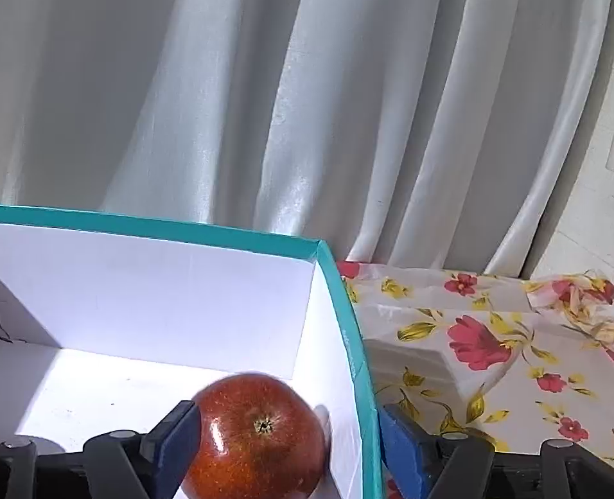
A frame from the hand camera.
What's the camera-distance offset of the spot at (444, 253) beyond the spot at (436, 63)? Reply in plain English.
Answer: About 12.2 centimetres.
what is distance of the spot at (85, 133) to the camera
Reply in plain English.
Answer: Approximately 39.7 centimetres.
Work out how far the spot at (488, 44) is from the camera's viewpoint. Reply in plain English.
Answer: The spot at (488, 44) sits about 44.3 centimetres away.
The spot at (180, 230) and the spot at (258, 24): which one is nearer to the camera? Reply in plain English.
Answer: The spot at (180, 230) is nearer the lens.
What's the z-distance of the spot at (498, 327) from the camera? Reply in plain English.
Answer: It's about 46.0 centimetres away.
